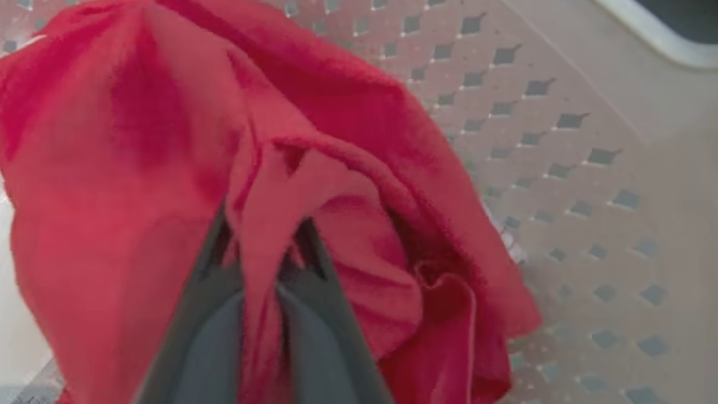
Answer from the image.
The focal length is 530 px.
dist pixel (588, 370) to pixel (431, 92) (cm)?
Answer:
10 cm
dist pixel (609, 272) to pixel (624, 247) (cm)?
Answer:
1 cm
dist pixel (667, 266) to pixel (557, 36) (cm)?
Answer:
7 cm
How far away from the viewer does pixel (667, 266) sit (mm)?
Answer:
158 mm
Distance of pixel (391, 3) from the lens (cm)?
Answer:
16 cm
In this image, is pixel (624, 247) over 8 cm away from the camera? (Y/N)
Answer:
Y
